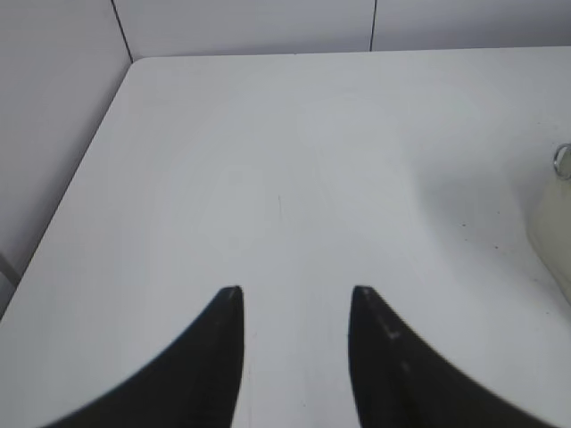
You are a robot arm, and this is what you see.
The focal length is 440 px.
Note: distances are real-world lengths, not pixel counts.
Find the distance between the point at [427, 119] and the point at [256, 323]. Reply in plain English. The distance separating the point at [427, 119] and the point at [256, 323] is roughly 346 millimeters.
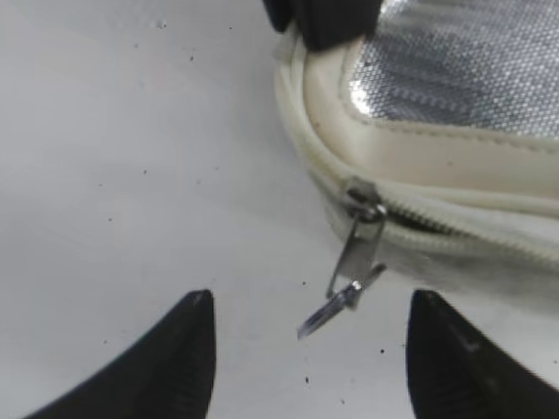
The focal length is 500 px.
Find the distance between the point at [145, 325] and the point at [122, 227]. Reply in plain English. The distance separating the point at [145, 325] and the point at [122, 227] is roughly 53 millimeters.
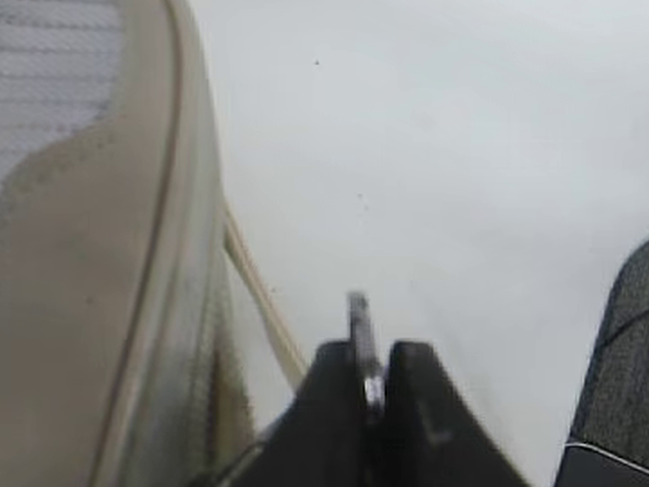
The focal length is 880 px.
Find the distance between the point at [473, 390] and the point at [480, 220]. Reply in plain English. The distance separating the point at [473, 390] and the point at [480, 220] is roughly 62 millimeters.
